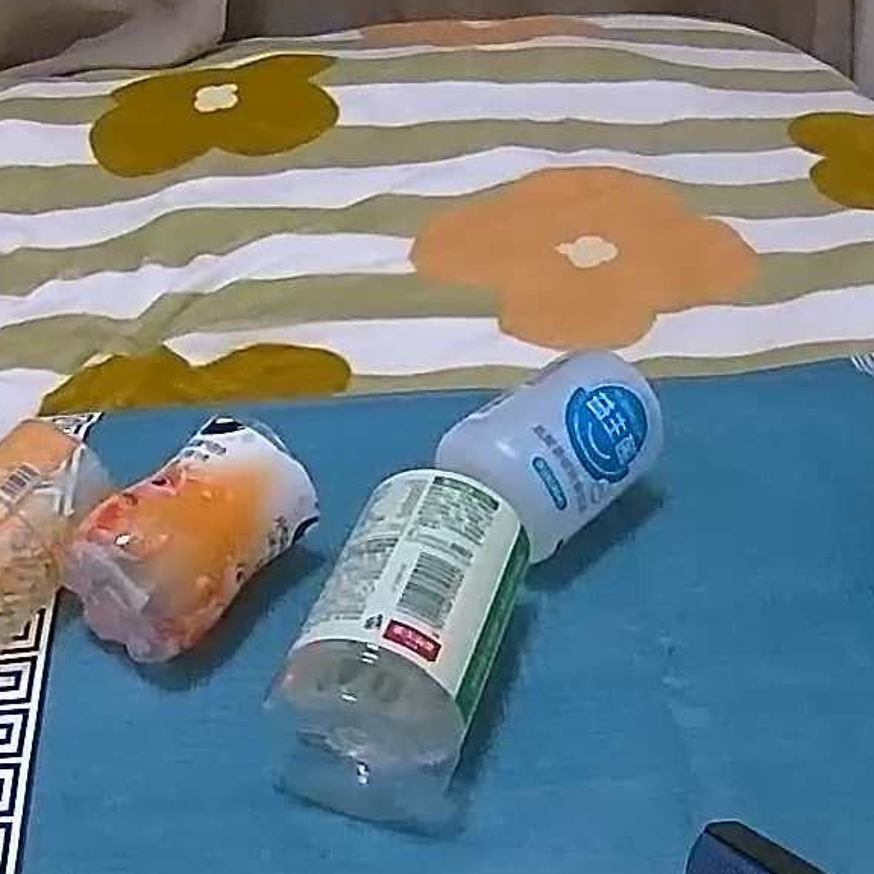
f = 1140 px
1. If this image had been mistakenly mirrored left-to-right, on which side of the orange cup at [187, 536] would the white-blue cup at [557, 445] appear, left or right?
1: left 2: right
1
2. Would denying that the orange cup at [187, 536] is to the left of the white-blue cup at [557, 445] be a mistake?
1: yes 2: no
1
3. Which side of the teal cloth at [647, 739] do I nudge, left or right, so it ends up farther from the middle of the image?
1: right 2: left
2
